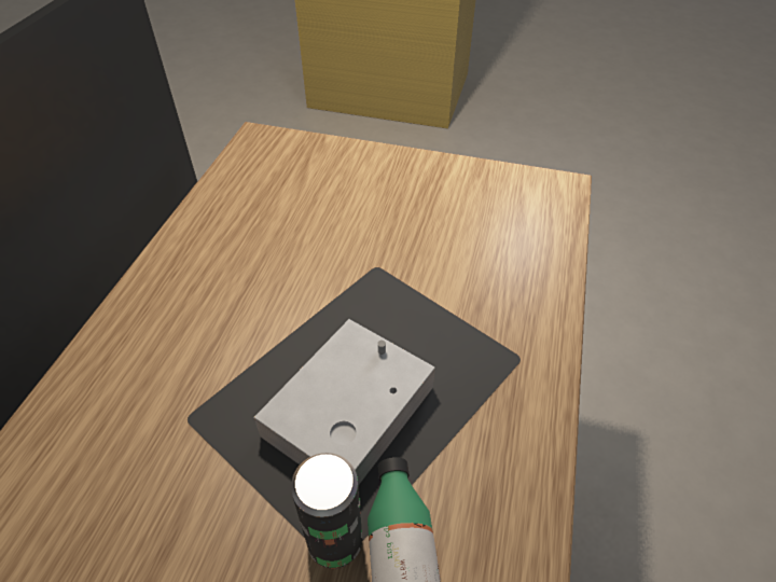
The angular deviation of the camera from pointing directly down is 42 degrees.
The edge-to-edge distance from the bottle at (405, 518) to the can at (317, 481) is 0.006 metres.
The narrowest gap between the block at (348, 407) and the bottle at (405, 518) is 0.013 metres.
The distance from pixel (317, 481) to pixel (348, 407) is 0.154 metres.
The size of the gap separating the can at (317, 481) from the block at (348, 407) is 0.016 metres.
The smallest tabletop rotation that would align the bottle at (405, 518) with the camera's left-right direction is 84 degrees.
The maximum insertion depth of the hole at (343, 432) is 0.005 metres.
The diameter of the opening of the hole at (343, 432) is 0.027 metres.
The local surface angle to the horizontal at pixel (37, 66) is 90 degrees.
